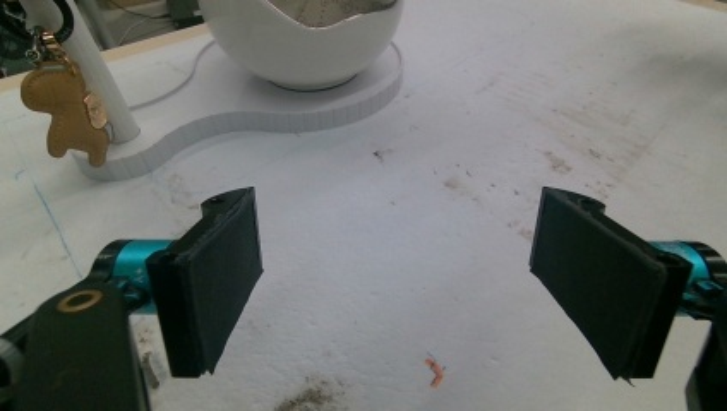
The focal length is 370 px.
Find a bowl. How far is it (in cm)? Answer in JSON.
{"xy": [299, 43], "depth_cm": 21.7}
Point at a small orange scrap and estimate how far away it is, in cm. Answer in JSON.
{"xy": [436, 370], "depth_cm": 14.9}
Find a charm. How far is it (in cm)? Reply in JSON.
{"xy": [66, 112], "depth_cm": 17.9}
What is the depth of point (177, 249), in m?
0.072
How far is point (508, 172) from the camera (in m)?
0.234
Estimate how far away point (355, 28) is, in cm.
22.1
